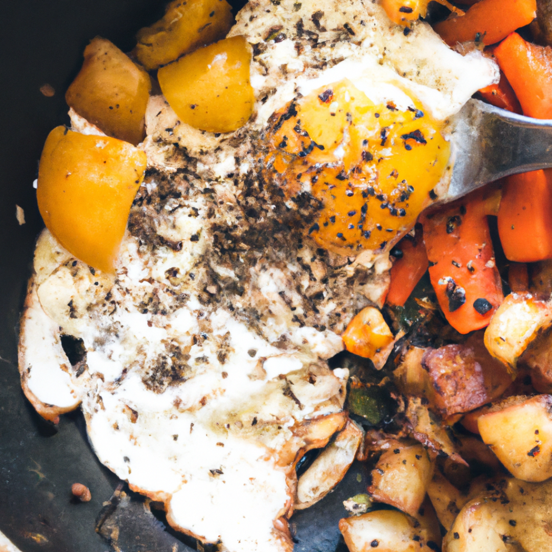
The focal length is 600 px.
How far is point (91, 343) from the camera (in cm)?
14.5
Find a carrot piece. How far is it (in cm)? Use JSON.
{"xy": [463, 262], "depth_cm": 14.2}
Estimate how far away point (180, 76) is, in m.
0.142
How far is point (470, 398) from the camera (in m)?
0.139
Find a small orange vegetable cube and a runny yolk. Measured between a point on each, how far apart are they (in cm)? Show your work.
Small orange vegetable cube: at (88, 192), depth ≈ 13.7 cm
Runny yolk: at (357, 165), depth ≈ 13.0 cm
Gap across the image ≈ 6.0 cm
Depth gap = 13.7 − 13.0 = 0.7 cm
Total distance = √(gap across the image² + depth gap²) = √(6.0² + 0.7²) = 6.0 cm
